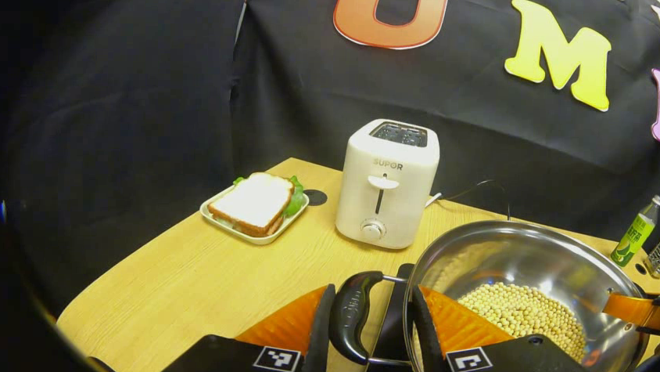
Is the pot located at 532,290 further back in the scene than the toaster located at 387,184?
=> no
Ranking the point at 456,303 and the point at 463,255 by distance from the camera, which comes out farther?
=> point at 463,255
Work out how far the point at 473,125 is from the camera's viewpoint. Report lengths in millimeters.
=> 491
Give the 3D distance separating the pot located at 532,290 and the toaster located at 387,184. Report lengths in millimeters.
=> 220
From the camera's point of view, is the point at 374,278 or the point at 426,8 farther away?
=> point at 426,8
